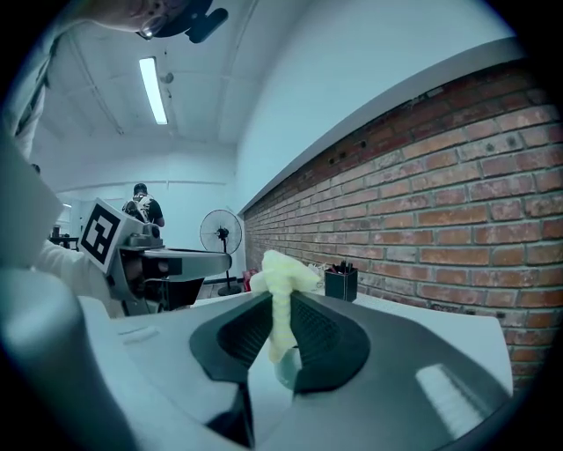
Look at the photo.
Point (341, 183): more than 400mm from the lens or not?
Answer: yes
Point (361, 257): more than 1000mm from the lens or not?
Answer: no
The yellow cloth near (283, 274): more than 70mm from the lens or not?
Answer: yes
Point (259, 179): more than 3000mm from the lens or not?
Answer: no
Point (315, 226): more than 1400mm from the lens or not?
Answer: no
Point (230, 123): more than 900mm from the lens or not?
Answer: yes
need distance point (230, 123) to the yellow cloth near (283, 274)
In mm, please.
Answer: 3174mm
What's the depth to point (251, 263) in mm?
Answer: 2329mm
